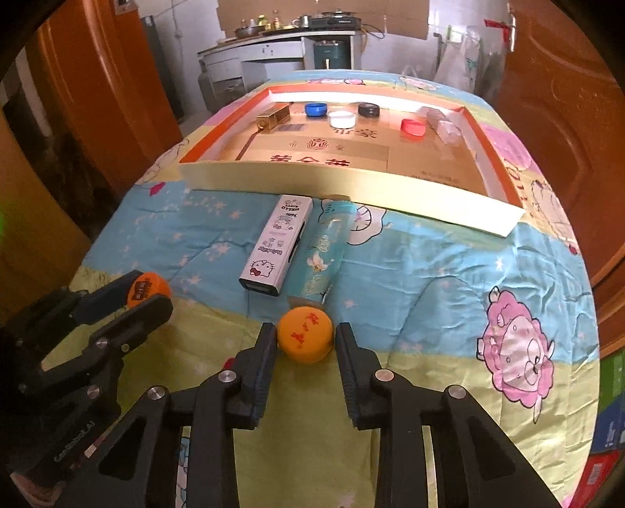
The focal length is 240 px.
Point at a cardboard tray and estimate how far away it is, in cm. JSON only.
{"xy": [352, 188], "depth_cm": 16.6}
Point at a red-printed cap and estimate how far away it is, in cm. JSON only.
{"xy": [305, 339], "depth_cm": 11.6}
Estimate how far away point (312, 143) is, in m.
0.223
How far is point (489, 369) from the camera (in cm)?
10.2
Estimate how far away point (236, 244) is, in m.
0.170
